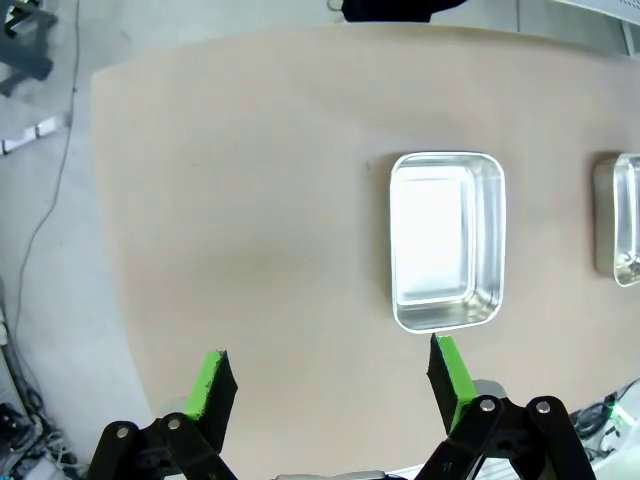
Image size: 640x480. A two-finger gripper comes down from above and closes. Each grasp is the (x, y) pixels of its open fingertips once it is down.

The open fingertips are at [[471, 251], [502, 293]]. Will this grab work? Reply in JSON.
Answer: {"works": true}

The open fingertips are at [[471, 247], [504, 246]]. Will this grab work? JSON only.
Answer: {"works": true}

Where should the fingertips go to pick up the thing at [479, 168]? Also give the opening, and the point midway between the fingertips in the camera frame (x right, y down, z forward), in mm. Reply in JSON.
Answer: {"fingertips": [[467, 219], [507, 195]], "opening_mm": 61, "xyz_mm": [189, -44, 379]}

